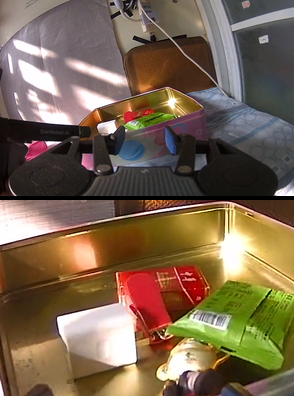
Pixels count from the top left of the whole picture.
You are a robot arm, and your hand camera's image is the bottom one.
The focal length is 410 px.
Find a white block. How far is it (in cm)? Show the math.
Location: (103, 340)
Edges: (66, 348), (134, 331)
Size in the image = √((134 − 66)² + (348 − 331)²) = 70 px
True size ≈ 5.5 cm
Distance = focal length × true size ÷ size in the image = 410 × 5.5 ÷ 70 = 32.2 cm
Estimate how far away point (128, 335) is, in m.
0.317
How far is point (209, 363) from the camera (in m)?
0.291
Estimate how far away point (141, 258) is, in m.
0.502
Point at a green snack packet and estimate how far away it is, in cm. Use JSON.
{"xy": [235, 323], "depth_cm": 31.3}
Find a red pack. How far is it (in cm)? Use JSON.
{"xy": [172, 284], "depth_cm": 41.2}
